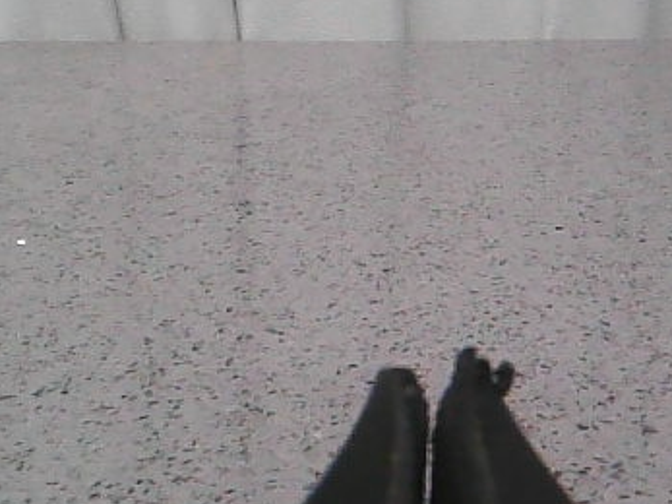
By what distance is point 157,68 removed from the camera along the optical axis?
55.7 centimetres

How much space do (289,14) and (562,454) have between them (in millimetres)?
406

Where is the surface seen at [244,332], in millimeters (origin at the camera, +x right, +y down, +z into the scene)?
(-28, 25, 311)

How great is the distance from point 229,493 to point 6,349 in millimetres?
102

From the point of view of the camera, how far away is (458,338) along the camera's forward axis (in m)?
0.302

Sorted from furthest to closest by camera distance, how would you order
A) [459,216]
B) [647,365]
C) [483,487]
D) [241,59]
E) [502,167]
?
[241,59]
[502,167]
[459,216]
[647,365]
[483,487]

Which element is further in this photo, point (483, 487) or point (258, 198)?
point (258, 198)

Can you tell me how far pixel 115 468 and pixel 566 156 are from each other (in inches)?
10.01

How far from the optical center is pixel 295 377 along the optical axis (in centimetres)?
28.9

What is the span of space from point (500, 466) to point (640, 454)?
6.94 inches

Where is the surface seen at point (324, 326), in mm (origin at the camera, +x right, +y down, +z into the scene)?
(-3, 24, 312)

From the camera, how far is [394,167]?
42.4 cm

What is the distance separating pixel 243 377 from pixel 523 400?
82 millimetres

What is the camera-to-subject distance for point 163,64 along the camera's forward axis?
0.565 meters

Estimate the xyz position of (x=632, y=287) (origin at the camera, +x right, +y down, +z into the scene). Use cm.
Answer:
(10.2, 1.3, 32.4)

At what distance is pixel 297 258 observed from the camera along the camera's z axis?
0.353 metres

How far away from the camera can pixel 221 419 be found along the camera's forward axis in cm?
27.3

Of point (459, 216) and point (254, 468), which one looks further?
point (459, 216)

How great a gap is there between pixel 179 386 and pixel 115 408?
0.72 inches

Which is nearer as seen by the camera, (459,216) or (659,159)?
(459,216)

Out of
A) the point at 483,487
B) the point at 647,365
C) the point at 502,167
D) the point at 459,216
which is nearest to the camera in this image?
the point at 483,487

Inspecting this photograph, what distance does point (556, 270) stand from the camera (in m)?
0.337

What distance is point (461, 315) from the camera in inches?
12.36
